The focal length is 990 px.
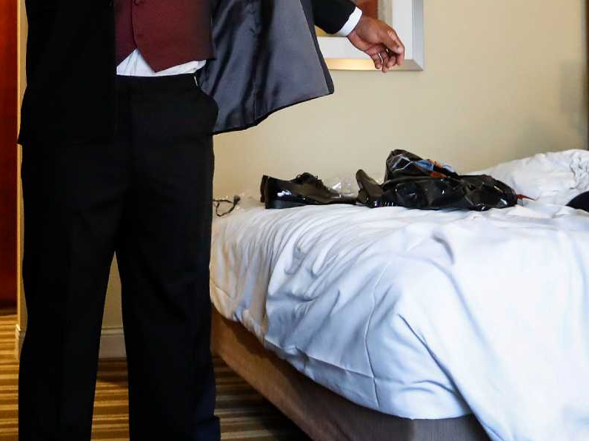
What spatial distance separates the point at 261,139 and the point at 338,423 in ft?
7.71

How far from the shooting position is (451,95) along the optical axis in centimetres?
469

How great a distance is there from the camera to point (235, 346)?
314 centimetres

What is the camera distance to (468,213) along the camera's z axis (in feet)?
8.53

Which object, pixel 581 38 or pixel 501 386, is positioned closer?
pixel 501 386

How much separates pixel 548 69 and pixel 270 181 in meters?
2.14

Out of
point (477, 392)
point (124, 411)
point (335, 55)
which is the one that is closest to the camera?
point (477, 392)

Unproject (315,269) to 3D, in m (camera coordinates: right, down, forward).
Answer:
(0.04, 0.11, 2.24)

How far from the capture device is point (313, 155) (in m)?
4.48

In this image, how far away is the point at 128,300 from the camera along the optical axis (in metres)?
1.99

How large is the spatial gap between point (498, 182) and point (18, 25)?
2918 mm

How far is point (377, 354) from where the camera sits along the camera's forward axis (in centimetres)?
186

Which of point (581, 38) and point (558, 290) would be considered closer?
point (558, 290)

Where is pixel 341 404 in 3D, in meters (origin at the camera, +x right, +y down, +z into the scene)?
(0.10, 0.39, 2.16)

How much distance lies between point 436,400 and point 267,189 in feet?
4.83

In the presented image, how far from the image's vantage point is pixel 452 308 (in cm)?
183

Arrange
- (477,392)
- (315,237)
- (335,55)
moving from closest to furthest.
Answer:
1. (477,392)
2. (315,237)
3. (335,55)

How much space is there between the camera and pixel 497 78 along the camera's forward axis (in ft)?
15.6

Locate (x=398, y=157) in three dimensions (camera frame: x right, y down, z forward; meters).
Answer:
(0.31, -0.19, 3.07)

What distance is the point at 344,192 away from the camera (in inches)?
138

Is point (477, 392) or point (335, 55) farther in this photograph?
point (335, 55)

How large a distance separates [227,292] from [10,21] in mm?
2788

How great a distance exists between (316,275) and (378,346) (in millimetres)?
402
